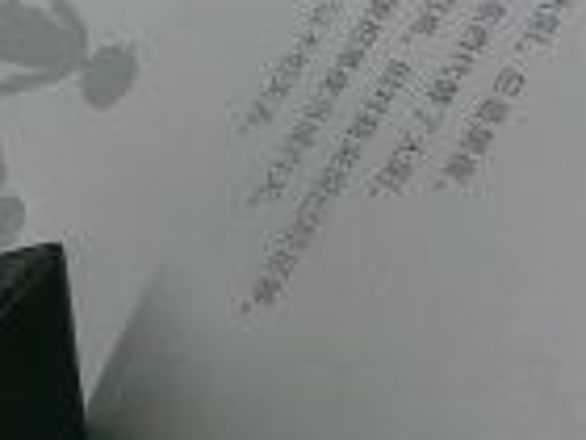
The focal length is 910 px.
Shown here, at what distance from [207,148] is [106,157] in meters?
0.01

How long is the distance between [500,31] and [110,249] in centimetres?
5.2

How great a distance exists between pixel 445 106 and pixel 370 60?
0.01m

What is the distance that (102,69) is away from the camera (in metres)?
0.12

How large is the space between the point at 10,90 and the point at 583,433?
0.275 ft

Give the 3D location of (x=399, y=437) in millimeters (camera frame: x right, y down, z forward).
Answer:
(11, 21, 89)

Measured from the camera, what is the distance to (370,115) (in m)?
0.11

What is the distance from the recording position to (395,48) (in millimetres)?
110

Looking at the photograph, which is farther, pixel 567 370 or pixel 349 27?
pixel 349 27

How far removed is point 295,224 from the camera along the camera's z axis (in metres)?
0.10

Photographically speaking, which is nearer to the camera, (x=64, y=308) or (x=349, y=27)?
(x=64, y=308)

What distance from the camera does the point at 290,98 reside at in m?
0.11

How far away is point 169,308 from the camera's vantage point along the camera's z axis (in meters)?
0.10

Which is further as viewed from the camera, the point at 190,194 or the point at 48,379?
the point at 190,194

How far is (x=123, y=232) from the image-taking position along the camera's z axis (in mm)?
112

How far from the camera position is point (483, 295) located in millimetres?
95

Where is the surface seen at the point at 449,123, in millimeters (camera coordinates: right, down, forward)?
(18, -11, 103)

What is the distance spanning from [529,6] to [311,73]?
28mm

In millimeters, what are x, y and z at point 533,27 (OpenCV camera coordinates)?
(28, -22, 104)

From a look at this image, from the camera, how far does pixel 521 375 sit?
9.1 cm
